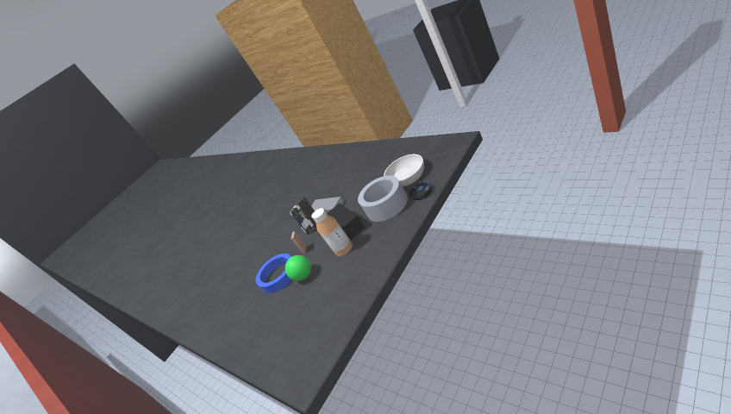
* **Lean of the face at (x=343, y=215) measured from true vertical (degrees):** 90
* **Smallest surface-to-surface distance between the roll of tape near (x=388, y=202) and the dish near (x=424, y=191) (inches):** 0.3
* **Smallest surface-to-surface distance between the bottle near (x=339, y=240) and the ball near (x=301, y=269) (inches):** 2.2
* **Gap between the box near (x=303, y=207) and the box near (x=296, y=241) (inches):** 1.7
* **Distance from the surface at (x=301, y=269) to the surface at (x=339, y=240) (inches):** 4.0
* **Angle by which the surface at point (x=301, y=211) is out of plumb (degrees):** 0
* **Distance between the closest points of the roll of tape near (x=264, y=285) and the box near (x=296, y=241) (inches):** 1.0
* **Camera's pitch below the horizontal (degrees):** 32
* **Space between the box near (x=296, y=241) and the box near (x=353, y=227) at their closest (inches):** 3.3
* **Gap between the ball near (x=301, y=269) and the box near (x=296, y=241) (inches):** 2.1
